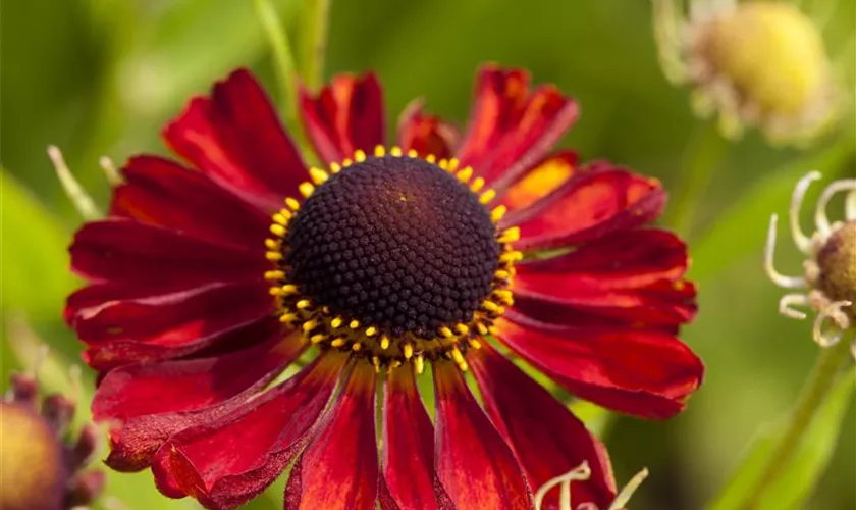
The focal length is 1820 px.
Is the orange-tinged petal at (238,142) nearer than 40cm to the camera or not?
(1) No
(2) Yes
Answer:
2
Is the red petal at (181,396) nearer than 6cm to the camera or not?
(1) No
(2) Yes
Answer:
1
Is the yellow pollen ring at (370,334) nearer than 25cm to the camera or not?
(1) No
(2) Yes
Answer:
2
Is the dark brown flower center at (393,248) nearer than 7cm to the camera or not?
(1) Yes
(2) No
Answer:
2
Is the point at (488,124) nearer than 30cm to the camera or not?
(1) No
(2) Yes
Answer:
2
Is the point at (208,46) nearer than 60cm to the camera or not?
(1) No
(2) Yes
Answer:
2
